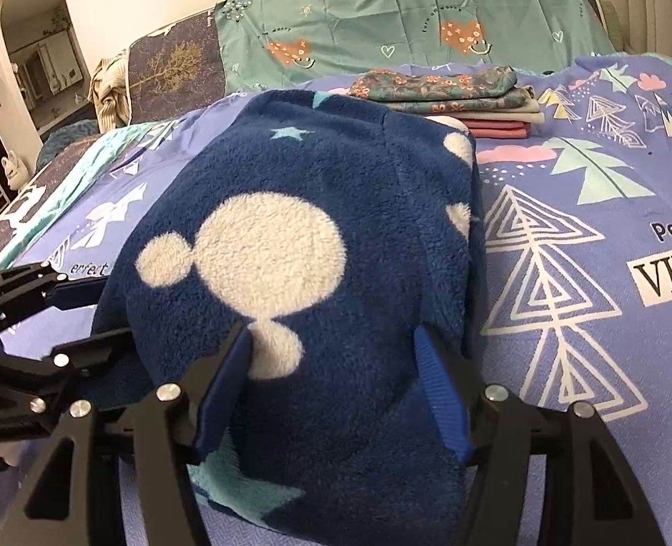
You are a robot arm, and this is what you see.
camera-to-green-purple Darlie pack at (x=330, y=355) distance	can't see any green-purple Darlie pack
